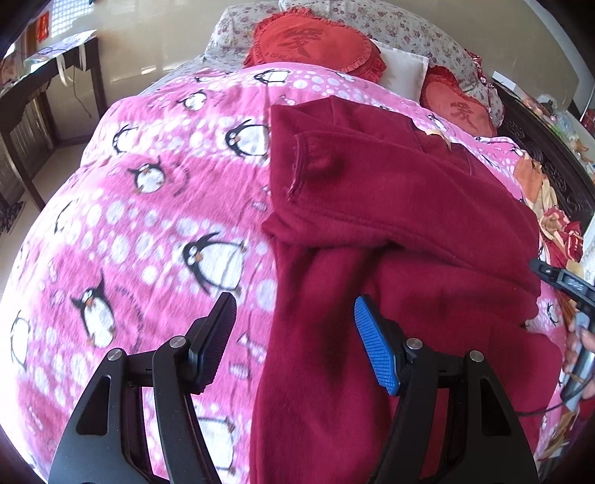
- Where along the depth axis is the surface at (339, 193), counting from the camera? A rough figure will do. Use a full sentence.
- The camera sees the surface at (339, 193) at a depth of 19 centimetres.
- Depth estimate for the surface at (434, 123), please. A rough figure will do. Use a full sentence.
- The range from the camera to the surface at (434, 123) is 32 centimetres.
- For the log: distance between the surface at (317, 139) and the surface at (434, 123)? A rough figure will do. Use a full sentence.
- distance from the surface at (317, 139) to the surface at (434, 123) is roughly 29 centimetres
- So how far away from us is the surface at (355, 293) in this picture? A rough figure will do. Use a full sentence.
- The picture puts the surface at (355, 293) at a depth of 16 centimetres.
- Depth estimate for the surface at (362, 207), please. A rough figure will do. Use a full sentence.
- Looking through the camera, the surface at (362, 207) is about 19 centimetres away.
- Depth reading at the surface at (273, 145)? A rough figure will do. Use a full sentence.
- The surface at (273, 145) has a depth from the camera of 21 centimetres.
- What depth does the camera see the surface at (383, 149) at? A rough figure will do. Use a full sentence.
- From where the picture was taken, the surface at (383, 149) is about 21 centimetres away.
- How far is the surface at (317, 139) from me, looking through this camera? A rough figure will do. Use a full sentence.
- The surface at (317, 139) is at a depth of 20 centimetres.
